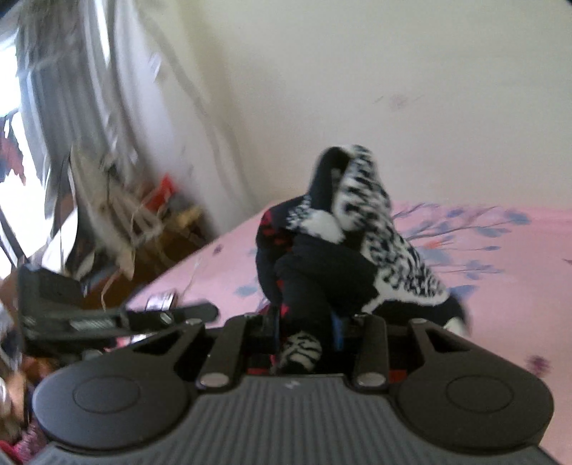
Could you check which is nearer to the camera, the point at x=411, y=85 or the pink bedsheet at x=501, y=271?
the pink bedsheet at x=501, y=271
From the camera, how far is the cluttered stand at x=142, y=222, in meters?
0.706 metres
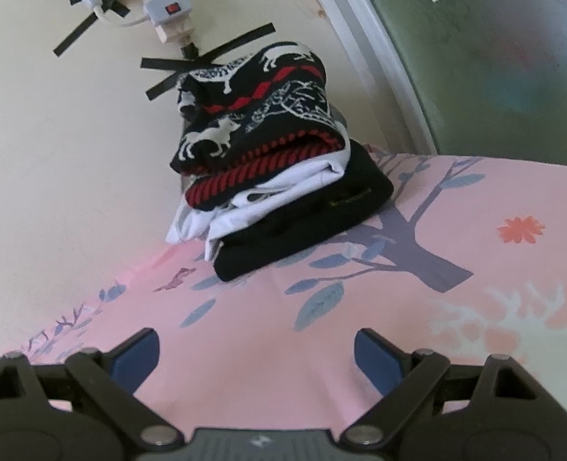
Could you check which is nearer to the camera, the point at x=42, y=85 or the white folded garment at x=276, y=200?
the white folded garment at x=276, y=200
From the camera, how far is the point at x=443, y=436, in meters?
0.052 metres
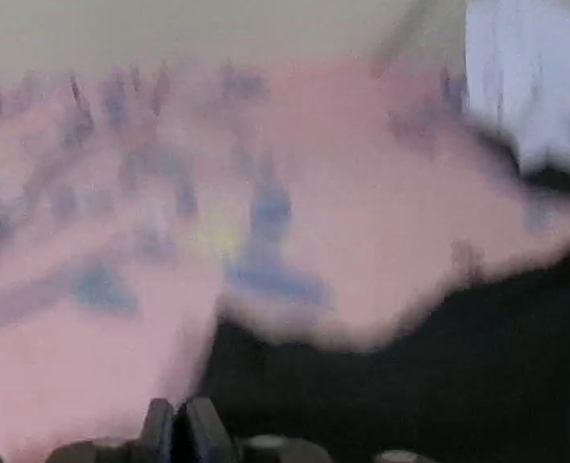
Could you check which is nearer to the camera, the point at x=223, y=312 or the bed at x=29, y=389?
the bed at x=29, y=389
From the camera, how far is the point at x=210, y=333, in meters?
0.263 metres
